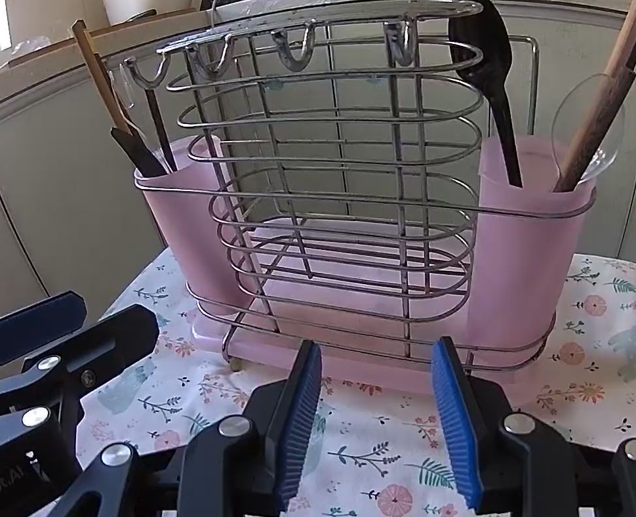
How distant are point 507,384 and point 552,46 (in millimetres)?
809

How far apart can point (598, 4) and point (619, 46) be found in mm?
762

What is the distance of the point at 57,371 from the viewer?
93mm

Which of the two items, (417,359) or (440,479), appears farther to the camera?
(417,359)

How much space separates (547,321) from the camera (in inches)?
7.87

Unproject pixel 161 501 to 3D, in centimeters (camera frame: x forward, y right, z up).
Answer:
(6.6, -3.3, -4.8)

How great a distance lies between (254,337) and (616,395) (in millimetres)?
264

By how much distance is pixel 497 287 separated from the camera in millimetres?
189

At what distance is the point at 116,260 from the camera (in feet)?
2.94

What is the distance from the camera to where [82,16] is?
1.06 metres

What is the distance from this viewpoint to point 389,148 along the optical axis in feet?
3.30

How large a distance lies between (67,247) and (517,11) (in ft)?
3.58

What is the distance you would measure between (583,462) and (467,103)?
0.94 metres

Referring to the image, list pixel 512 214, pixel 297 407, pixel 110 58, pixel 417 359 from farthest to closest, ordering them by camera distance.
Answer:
pixel 110 58 > pixel 417 359 > pixel 512 214 > pixel 297 407

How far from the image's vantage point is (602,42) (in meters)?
0.62

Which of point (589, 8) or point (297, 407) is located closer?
point (297, 407)

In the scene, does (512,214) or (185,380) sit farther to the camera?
(185,380)

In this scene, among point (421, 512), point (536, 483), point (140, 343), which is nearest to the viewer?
point (536, 483)

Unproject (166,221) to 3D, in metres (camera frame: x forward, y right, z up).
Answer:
(0.255, -0.101, 0.024)

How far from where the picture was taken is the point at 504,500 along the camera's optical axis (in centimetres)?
6.1

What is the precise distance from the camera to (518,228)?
0.16m

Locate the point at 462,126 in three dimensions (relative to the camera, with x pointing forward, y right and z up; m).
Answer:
(0.893, 0.342, 0.319)

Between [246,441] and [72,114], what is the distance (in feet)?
2.90
